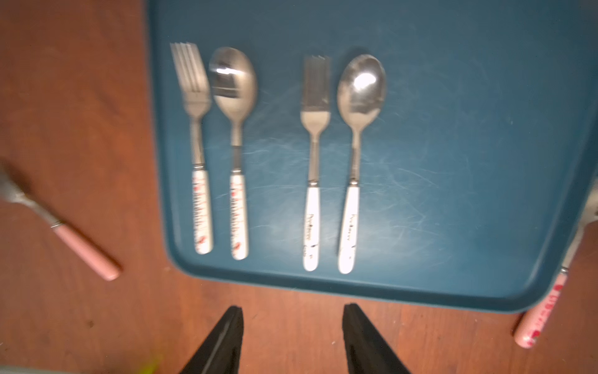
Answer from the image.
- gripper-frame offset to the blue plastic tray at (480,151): right by 15.9 cm, then up by 3.4 cm, then forward by 11.2 cm
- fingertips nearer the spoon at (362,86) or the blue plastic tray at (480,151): the spoon
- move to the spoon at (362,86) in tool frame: right by 5.3 cm, then up by 8.1 cm, then forward by 12.2 cm
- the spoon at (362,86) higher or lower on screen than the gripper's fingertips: higher
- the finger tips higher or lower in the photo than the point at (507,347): higher
